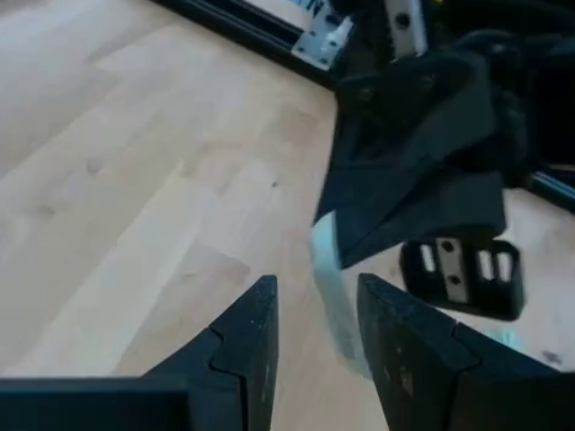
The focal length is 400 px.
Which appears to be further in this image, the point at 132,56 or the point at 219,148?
the point at 132,56

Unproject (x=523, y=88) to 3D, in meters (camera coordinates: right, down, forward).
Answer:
(0.093, -0.050, 0.158)

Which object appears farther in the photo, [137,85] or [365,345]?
[137,85]

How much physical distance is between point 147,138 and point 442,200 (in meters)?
0.275

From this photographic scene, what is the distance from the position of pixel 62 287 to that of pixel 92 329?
0.035 metres

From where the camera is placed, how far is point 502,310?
0.187 meters

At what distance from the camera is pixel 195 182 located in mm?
334

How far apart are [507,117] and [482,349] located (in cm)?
12.0

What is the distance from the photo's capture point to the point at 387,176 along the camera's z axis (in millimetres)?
126

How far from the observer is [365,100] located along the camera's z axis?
15.7 centimetres

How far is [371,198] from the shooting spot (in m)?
0.123

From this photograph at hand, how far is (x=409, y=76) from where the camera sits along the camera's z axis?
0.143m

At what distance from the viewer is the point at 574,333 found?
0.377 m

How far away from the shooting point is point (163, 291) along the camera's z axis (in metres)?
0.268

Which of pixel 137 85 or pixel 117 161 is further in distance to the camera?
pixel 137 85

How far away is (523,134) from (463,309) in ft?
0.287

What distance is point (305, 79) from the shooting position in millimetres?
486

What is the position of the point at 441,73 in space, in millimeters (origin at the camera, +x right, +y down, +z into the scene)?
(52, -48, 136)

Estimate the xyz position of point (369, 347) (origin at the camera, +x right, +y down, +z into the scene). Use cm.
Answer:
(2.0, 3.2, 9.5)

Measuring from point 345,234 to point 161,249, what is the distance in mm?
199

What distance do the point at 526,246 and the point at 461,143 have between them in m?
0.359

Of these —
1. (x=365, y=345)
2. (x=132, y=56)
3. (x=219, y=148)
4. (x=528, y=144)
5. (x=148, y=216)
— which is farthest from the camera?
(x=132, y=56)

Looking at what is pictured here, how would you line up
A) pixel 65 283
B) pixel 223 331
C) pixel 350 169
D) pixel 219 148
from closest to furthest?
pixel 223 331, pixel 350 169, pixel 65 283, pixel 219 148
